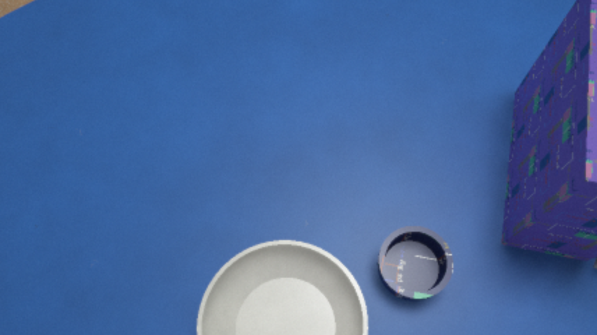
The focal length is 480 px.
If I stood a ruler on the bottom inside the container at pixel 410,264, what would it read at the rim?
2 cm
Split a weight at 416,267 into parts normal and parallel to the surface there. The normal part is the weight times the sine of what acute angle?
90°
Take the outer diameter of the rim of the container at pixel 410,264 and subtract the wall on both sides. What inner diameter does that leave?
5 cm
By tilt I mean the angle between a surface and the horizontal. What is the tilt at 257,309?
0°
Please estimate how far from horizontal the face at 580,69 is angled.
90°
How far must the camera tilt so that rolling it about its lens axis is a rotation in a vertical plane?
65°
